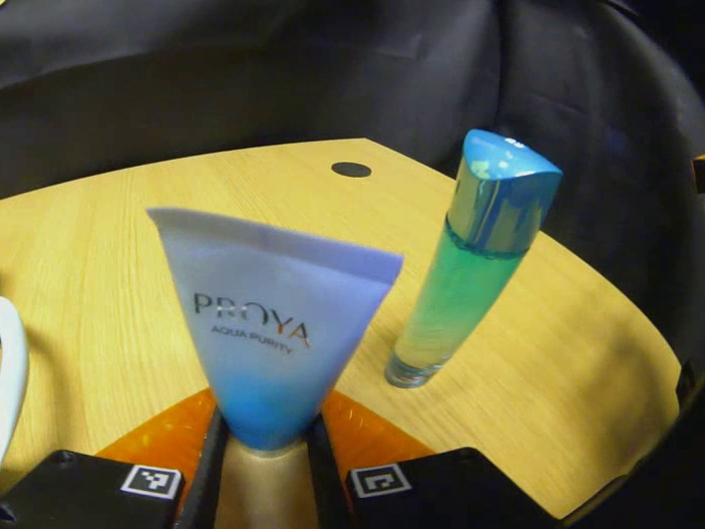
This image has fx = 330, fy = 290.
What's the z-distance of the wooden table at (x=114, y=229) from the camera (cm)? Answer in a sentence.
Looking through the camera, the wooden table at (x=114, y=229) is about 22.8 centimeters away.

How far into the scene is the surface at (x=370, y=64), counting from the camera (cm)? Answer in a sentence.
In camera coordinates, the surface at (x=370, y=64) has a depth of 45.5 centimeters.

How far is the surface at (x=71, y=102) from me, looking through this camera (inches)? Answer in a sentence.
In this image, the depth of the surface at (x=71, y=102) is roughly 9.1 inches.

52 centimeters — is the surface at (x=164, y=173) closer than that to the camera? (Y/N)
Y.

